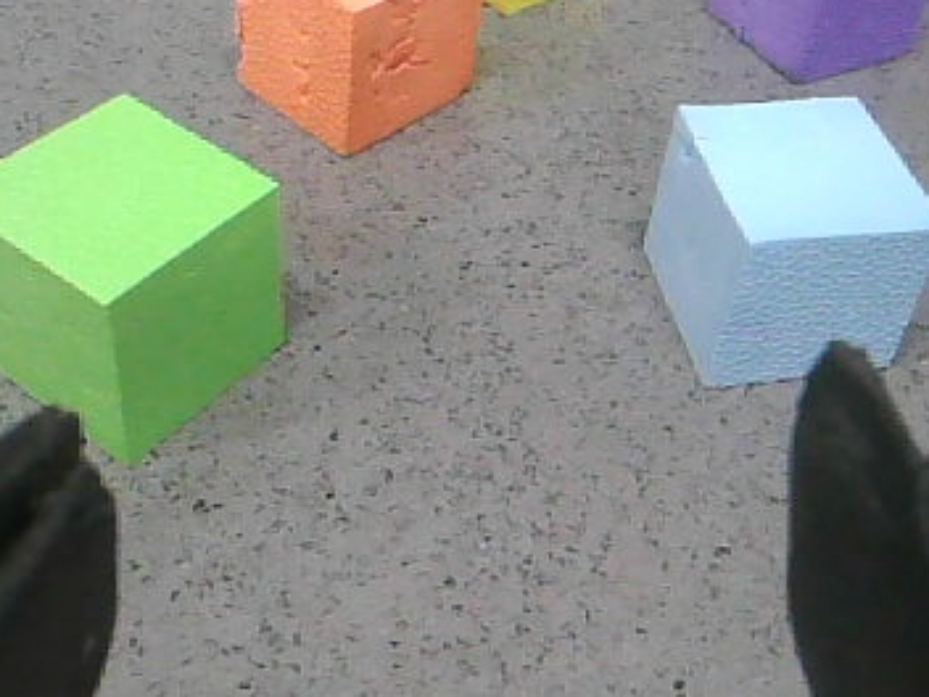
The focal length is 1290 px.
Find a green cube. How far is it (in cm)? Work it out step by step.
Location: (120, 241)
Edges: (30, 143), (224, 390)
Size in pixels = sqrt((224 - 30)**2 + (390 - 143)**2) = 314 px
Actual size ~ 8.5 cm
Distance from the camera = focal length * actual size / size in pixels = 1290 * 8.5 / 314 = 34.9 cm
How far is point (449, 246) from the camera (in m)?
0.420
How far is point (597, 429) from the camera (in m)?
0.369
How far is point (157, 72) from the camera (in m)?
0.476
